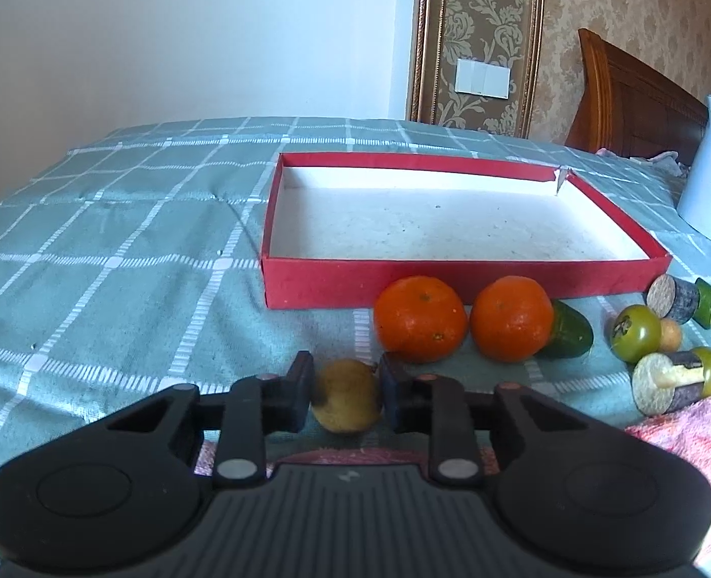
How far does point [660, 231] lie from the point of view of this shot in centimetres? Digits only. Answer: 35.7
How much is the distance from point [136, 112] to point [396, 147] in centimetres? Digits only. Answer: 63.6
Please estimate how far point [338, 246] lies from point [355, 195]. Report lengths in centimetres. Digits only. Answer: 9.3
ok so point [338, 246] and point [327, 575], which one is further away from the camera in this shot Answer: point [338, 246]
